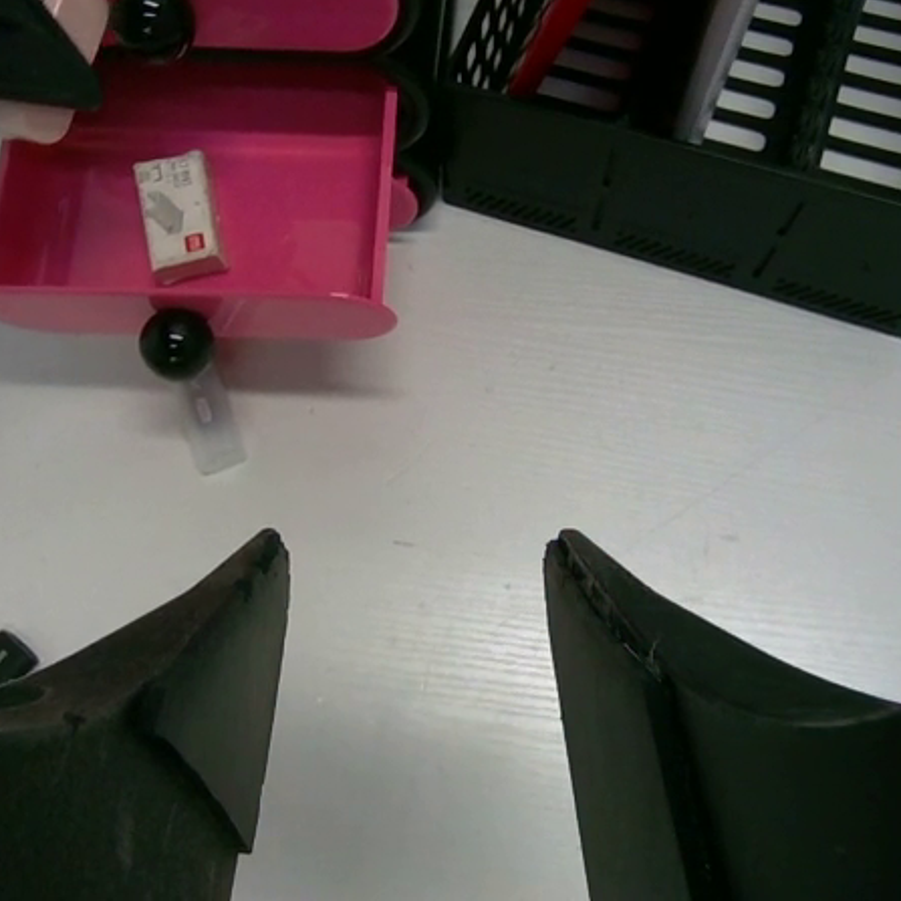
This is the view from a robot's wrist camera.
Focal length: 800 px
the small white box z-depth: 341 mm
width (the small white box): 30 mm
